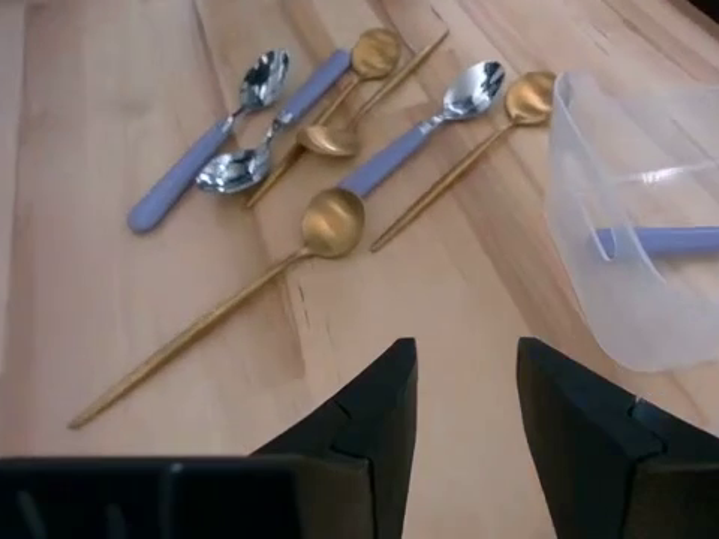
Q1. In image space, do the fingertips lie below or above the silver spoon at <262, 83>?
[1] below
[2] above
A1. [1]

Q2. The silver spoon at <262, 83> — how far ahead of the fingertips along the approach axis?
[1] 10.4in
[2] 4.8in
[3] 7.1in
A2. [1]

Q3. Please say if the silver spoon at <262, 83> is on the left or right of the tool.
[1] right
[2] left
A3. [2]

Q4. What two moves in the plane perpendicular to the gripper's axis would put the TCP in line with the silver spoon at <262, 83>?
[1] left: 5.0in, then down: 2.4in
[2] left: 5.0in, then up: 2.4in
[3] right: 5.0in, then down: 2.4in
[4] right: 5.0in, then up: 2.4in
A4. [2]

